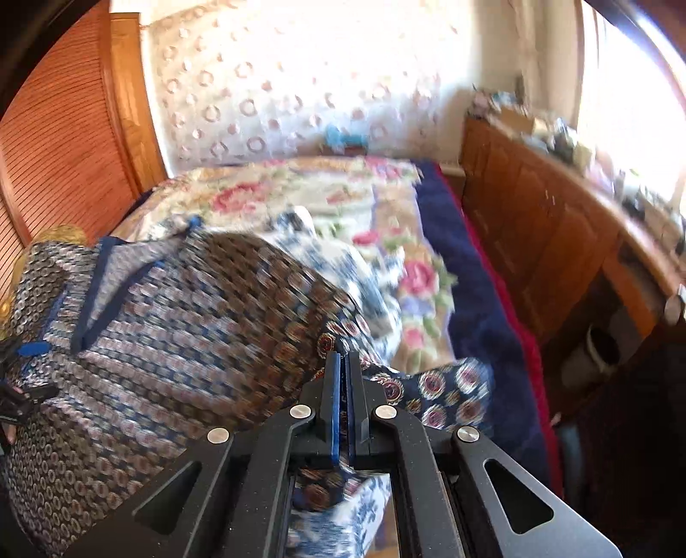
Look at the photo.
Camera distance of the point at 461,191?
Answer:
175.3 cm, roughly.
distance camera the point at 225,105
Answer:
Roughly 148.0 cm from the viewpoint.
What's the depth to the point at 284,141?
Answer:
173.7 cm.
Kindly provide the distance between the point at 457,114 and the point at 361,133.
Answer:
I get 72.1 cm.
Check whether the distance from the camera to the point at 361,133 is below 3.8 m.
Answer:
Yep.
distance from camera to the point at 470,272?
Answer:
It's 61.0 cm away.
